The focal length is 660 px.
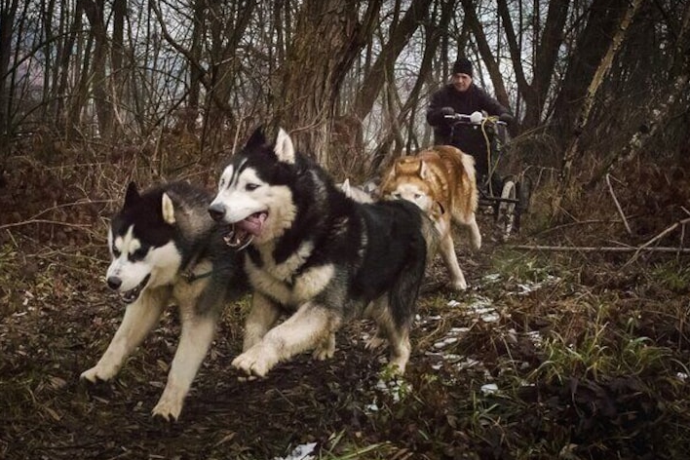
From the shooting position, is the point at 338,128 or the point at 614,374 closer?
the point at 614,374

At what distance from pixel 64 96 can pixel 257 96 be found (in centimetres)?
192

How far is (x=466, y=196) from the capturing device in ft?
23.0

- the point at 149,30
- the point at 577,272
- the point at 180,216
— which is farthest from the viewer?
the point at 149,30

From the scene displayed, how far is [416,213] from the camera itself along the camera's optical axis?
462 centimetres

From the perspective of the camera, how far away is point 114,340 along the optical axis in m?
3.57

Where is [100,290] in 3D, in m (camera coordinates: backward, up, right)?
(-5.41, -0.50, -2.01)

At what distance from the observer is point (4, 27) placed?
7.65 meters

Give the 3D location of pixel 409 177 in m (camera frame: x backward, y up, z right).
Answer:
(-6.35, 0.50, 0.62)

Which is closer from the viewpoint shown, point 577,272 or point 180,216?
point 180,216

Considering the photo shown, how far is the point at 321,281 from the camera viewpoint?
3.60 meters

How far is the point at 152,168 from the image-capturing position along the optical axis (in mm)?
6472

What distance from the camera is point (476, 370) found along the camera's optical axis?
3.84 metres

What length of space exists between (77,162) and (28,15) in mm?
3168

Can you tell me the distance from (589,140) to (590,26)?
9.12 feet

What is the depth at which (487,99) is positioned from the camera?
8618 mm

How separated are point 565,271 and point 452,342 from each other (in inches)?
63.5

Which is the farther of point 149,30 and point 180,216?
point 149,30

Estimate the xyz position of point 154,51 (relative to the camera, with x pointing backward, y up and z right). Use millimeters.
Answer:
(-9173, 2506, -2670)

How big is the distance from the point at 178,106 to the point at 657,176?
510 cm

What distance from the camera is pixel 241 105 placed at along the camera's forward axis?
7592 millimetres

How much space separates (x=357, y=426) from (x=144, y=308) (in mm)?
1363

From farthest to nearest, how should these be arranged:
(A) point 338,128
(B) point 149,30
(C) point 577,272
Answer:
(B) point 149,30
(A) point 338,128
(C) point 577,272
